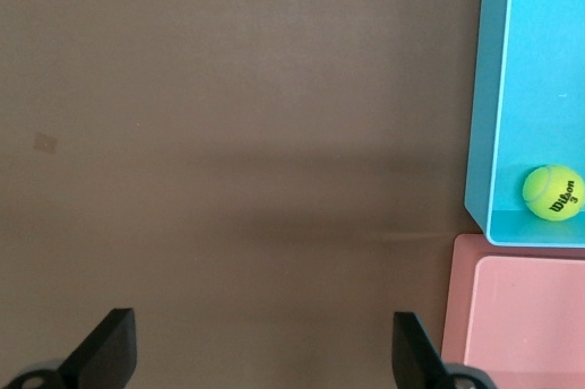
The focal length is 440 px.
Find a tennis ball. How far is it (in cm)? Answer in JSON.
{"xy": [555, 192], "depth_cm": 50.9}
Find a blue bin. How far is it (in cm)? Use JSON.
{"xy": [490, 94], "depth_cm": 47.9}
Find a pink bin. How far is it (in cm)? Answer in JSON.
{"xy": [566, 331], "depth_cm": 59.8}
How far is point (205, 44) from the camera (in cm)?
54.7
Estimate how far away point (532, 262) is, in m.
0.58
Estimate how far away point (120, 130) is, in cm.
57.0
